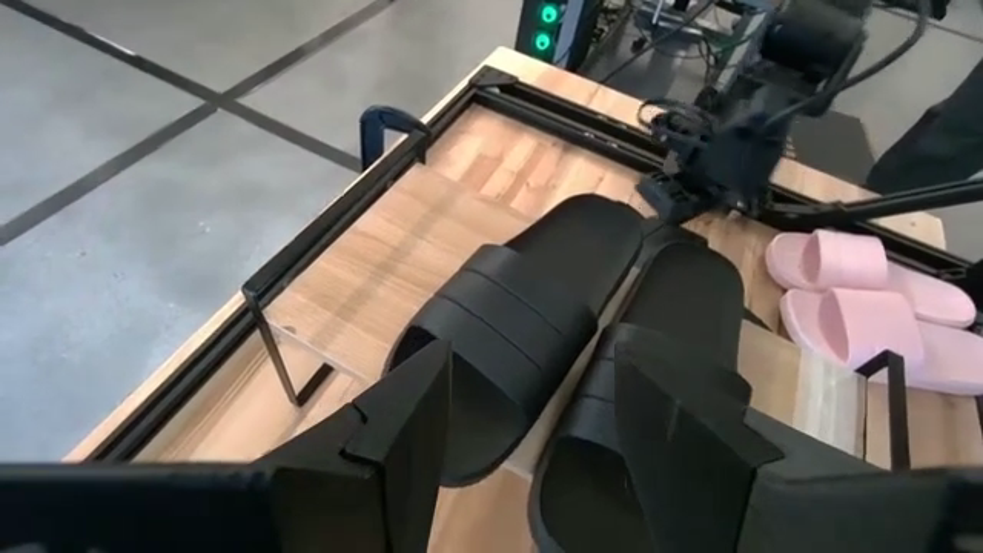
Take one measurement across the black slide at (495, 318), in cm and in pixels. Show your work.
Actual size: about 9.2 cm
Endpoints: (445, 284), (568, 367)
Apparent size = sqrt((568 - 445)^2 + (367 - 284)^2) = 148 px
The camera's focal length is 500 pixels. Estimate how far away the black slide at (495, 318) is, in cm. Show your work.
Distance = focal length * actual size / apparent size = 500 * 9.2 / 148 = 31.1 cm
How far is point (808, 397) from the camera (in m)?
0.362
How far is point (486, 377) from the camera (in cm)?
27.6
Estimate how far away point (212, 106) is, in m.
2.062
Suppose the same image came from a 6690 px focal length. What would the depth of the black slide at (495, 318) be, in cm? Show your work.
Distance = focal length * actual size / apparent size = 6690 * 9.2 / 148 = 415.9 cm
